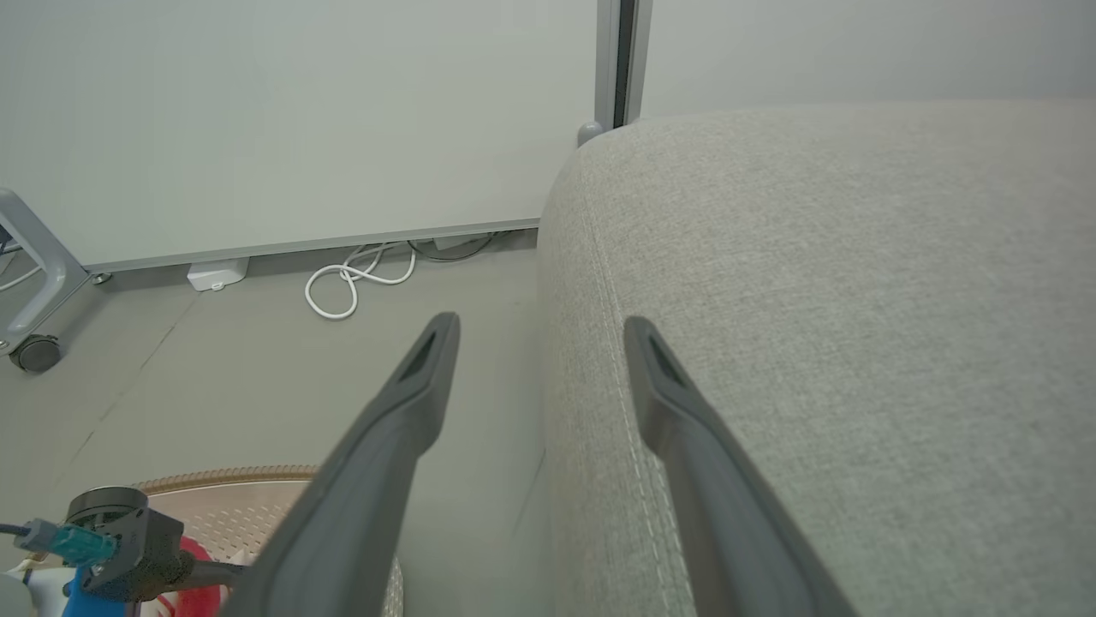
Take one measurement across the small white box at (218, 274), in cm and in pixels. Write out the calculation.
Physical span ~ 10.0 cm
Edge pixels: (188, 278), (245, 272)
Span in the image = sqrt((245 - 188)**2 + (278 - 272)**2) = 57 px
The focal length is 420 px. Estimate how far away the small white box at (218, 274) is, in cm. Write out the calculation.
Depth = focal length * physical span / span in the image = 420 * 10.0 / 57 = 73.7 cm
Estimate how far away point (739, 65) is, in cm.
59.5
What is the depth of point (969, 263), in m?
0.169
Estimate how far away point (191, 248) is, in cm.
72.4
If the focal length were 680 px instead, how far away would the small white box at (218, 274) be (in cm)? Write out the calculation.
Depth = focal length * physical span / span in the image = 680 * 10.0 / 57 = 119.3 cm
